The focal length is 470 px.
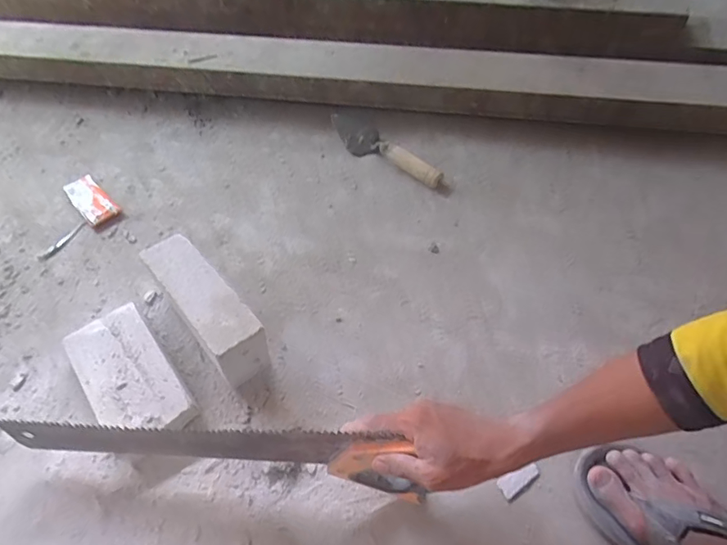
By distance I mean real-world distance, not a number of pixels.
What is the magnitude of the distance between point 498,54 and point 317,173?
41.5cm

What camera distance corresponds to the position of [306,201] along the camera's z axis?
0.804m

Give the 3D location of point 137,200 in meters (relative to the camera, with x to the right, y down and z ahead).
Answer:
(-0.401, -0.127, 0.828)

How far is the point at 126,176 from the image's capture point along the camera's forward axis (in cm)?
86.6

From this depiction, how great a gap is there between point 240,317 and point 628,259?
59.1 cm

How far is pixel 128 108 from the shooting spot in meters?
0.989

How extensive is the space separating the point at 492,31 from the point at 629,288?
2.126 feet

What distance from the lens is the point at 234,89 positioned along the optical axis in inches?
36.97

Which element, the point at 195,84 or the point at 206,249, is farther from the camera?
the point at 195,84

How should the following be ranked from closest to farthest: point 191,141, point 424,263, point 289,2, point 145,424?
point 145,424
point 424,263
point 191,141
point 289,2

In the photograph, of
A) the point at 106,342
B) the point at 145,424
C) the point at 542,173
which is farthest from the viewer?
the point at 542,173

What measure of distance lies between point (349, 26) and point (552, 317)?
780 mm

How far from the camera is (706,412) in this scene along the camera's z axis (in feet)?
1.214

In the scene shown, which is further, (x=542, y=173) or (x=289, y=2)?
(x=289, y=2)

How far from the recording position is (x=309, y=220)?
777 millimetres

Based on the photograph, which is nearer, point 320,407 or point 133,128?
point 320,407

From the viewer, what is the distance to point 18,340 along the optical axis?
66.7cm

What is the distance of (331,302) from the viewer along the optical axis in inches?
27.06

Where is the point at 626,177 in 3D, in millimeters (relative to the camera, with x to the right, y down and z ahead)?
(470, -170, 832)

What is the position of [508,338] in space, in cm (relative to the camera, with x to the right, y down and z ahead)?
(19.9, 9.0, 63.9)

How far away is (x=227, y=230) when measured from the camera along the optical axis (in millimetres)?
773

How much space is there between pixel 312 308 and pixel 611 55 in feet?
2.426

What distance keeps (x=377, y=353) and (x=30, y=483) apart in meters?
0.445
